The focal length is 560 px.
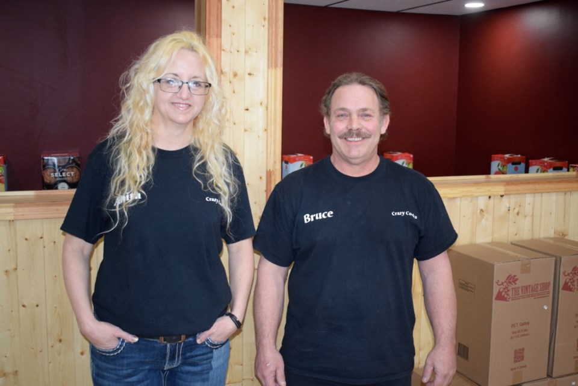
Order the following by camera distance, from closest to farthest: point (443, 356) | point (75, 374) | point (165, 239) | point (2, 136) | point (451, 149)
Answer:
point (165, 239), point (443, 356), point (75, 374), point (2, 136), point (451, 149)

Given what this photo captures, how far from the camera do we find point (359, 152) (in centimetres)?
158

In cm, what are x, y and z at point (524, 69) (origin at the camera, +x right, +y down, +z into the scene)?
(188, -99, 447)

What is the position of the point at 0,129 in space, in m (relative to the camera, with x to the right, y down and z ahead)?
(-1.92, -0.42, 3.73)

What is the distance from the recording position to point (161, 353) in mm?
1406

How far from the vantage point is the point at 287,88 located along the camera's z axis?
178 inches

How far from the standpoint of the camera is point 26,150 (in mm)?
3793

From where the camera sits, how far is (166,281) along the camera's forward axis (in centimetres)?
139

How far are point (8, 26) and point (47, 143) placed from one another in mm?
796

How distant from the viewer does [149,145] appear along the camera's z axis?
144 cm

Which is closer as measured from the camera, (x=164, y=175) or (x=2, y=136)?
(x=164, y=175)

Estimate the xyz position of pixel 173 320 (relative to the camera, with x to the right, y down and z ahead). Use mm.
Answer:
(-289, 317, 1393)

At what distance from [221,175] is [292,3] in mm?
3307

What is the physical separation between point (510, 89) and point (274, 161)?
3.06 meters

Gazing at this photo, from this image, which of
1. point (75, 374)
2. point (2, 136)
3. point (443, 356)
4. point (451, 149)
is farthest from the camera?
point (451, 149)

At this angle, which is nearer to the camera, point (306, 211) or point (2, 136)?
point (306, 211)

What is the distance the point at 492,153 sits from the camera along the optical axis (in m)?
4.79

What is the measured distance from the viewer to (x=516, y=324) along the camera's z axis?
2.45 m

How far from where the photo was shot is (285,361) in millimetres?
1644

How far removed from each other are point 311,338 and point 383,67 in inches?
148

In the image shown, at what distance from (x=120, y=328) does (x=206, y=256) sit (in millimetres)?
274

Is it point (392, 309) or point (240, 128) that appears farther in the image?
point (240, 128)

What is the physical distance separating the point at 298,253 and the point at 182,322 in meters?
0.41
